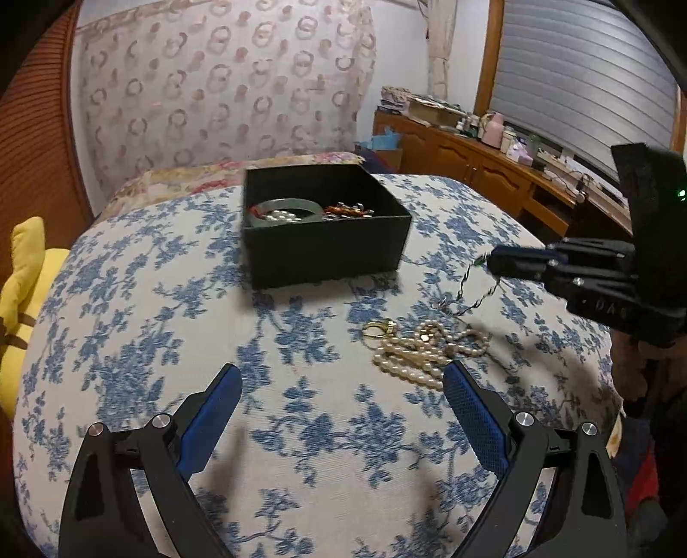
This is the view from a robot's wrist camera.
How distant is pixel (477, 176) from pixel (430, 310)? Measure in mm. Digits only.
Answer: 1451
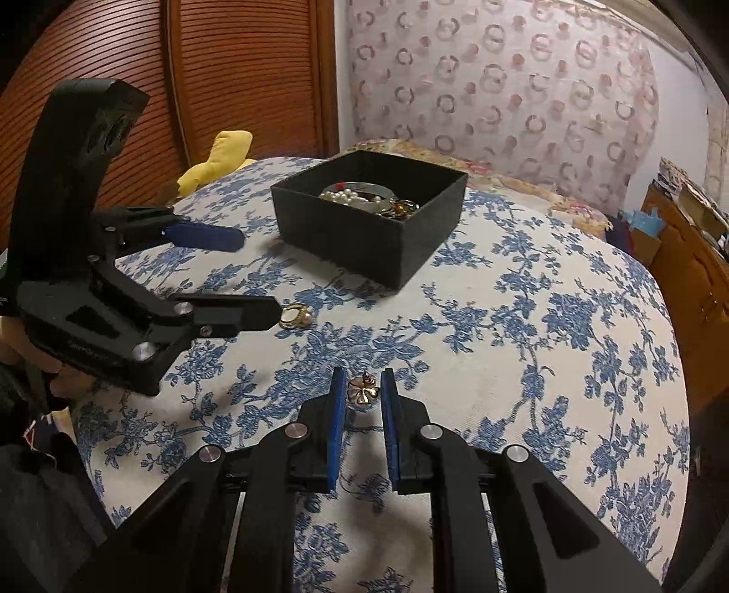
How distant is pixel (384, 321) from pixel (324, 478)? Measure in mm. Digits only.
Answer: 126
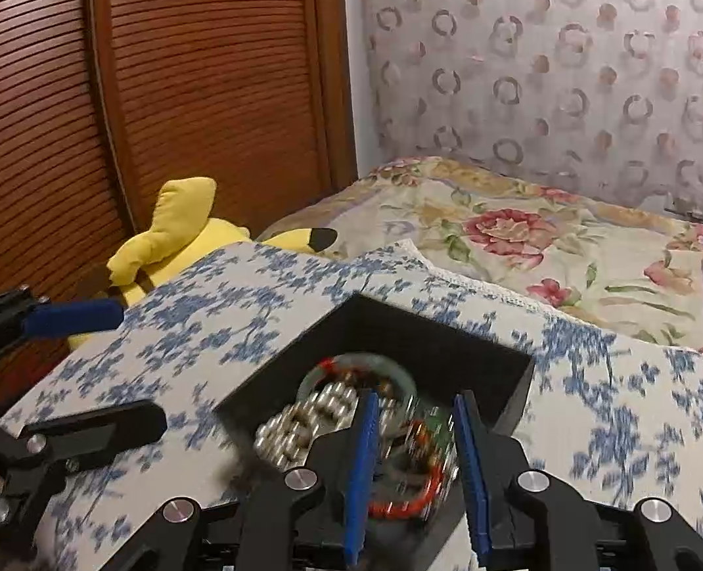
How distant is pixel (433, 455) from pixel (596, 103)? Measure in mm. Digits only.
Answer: 1946
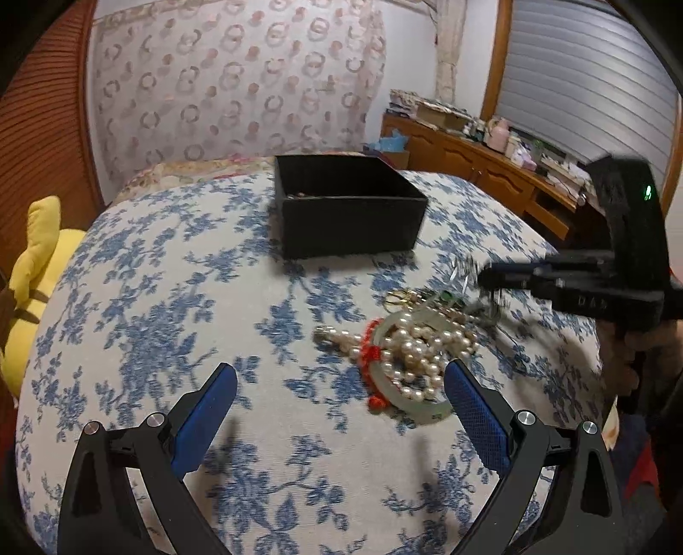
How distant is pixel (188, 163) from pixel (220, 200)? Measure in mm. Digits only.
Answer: 1181
